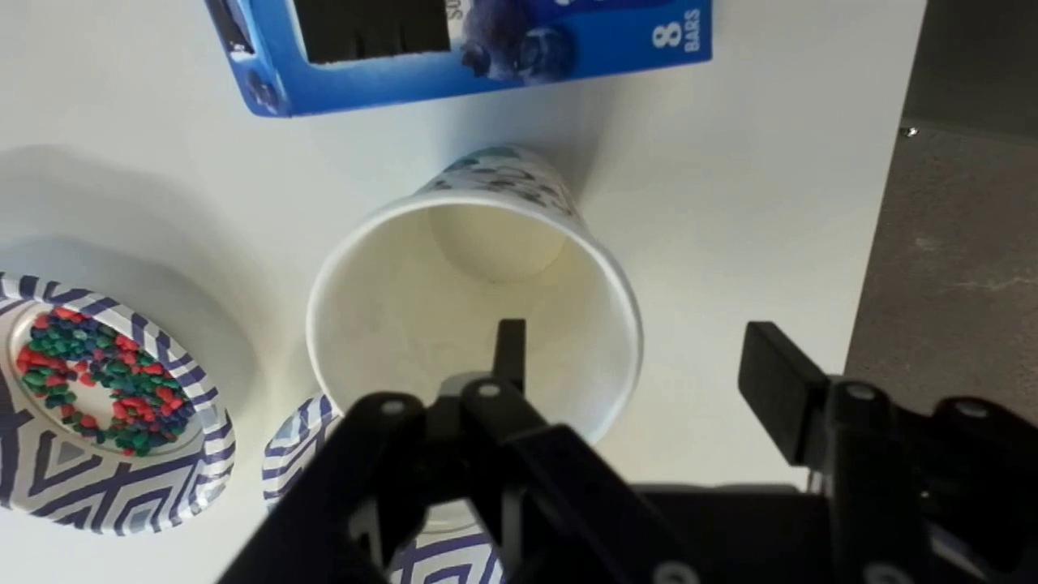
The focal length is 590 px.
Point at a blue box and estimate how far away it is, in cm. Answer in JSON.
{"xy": [521, 43], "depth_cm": 18.9}
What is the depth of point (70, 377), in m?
0.302
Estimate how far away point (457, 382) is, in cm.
13.5
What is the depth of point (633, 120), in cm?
24.0
